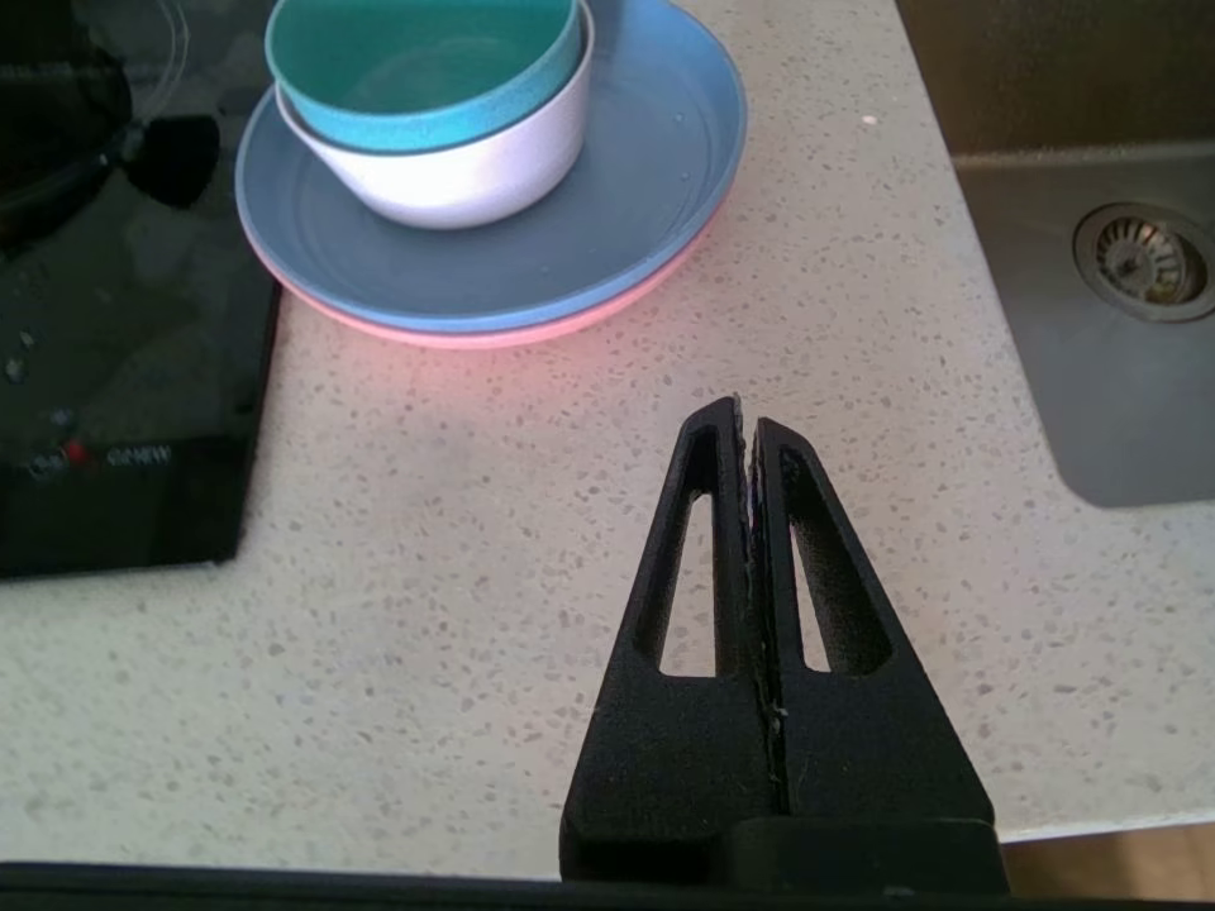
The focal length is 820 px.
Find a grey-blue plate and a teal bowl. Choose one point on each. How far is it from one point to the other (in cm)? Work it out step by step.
Grey-blue plate: at (501, 276), depth ≈ 32.2 cm
Teal bowl: at (439, 48), depth ≈ 33.0 cm
Gap in the image plane ≈ 9.8 cm
Depth gap = 33.0 - 32.2 = 0.8 cm
Distance = √(gap in the image plane² + depth gap²) = √(9.8² + 0.8²) = 9.8 cm
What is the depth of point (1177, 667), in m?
0.263
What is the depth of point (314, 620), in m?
0.272
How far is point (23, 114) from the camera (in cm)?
38.3
